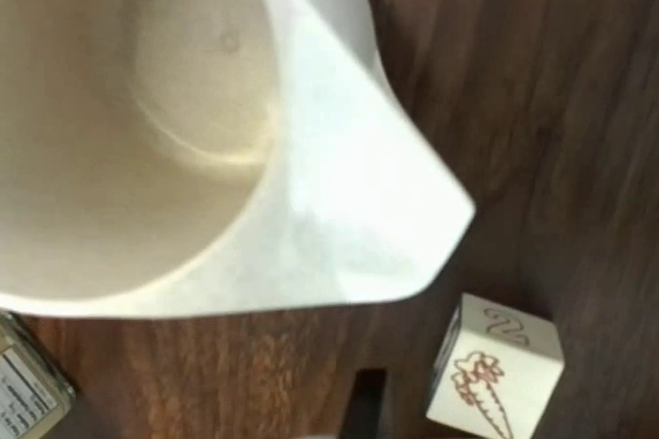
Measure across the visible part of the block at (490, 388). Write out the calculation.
Actual size: about 3.9 cm
Endpoints: (475, 436), (517, 310)
Apparent size = sqrt((517 - 475)^2 + (436 - 310)^2) = 133 px
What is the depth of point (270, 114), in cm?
19.2
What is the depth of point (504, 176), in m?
0.200
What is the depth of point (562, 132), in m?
0.194
